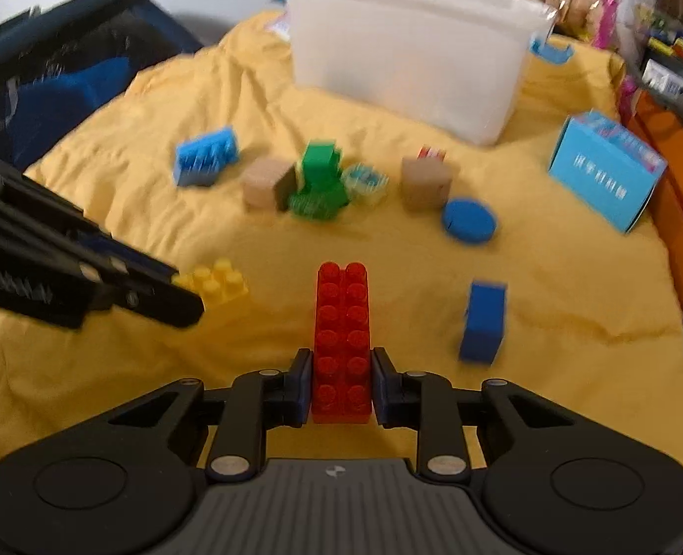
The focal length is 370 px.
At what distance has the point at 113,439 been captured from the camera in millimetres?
55

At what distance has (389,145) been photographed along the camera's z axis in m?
0.30

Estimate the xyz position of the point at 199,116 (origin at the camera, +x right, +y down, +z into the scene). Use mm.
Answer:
(-141, -159, 321)

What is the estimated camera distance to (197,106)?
0.33 meters

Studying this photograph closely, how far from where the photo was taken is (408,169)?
0.792ft

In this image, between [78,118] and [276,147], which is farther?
[78,118]

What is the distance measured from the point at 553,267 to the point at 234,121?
29.8 centimetres

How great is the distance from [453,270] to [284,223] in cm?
11.2

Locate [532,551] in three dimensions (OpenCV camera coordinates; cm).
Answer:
(2.6, 3.7, 3.4)

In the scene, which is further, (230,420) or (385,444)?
(385,444)

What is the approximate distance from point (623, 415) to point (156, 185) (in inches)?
14.05

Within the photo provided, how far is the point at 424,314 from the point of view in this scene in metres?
0.20

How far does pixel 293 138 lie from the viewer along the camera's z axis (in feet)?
0.98

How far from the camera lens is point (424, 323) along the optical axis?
0.640 feet

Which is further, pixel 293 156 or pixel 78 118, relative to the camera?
pixel 78 118

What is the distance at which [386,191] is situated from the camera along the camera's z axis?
0.26 meters

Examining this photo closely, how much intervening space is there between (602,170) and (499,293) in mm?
192

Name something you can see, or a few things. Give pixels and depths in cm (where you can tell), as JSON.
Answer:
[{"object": "clear bin", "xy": [409, 48]}, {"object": "long red brick", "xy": [342, 340], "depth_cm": 13.4}]
